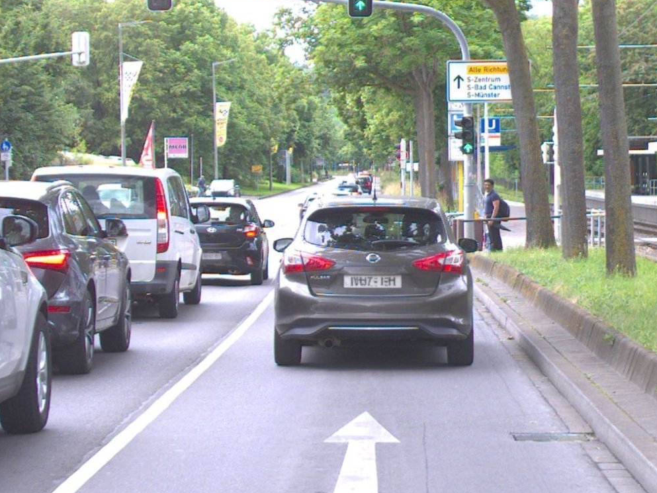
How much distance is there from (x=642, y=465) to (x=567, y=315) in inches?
481

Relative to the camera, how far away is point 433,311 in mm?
18864

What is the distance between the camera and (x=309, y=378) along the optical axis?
1889 centimetres

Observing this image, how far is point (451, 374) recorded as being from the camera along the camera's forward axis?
63.3 ft

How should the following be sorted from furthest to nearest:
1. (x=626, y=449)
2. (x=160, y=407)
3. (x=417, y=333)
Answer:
1. (x=417, y=333)
2. (x=160, y=407)
3. (x=626, y=449)

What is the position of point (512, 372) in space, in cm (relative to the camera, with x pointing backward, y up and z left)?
(-1964, -109, -159)

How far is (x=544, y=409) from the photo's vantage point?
16.2 meters

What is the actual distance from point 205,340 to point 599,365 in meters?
6.61

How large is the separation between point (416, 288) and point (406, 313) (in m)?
0.25

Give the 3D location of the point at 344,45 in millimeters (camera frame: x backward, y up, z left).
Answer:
(-74212, 6510, -522)

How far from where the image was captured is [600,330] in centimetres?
2097

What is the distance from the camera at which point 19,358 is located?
1298cm

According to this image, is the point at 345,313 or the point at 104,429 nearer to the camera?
the point at 104,429

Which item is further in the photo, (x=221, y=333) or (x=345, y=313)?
(x=221, y=333)

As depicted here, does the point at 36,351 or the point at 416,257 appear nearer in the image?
the point at 36,351

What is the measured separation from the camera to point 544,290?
30.0 meters

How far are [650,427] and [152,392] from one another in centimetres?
522

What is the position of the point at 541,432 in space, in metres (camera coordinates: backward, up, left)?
(-14.78, -1.21, -1.39)

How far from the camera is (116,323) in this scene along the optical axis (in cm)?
1991

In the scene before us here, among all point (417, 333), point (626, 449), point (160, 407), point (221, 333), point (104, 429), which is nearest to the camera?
point (626, 449)

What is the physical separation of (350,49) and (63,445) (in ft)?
198

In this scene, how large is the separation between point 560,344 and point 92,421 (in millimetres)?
7007

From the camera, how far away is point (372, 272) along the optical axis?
1899 cm
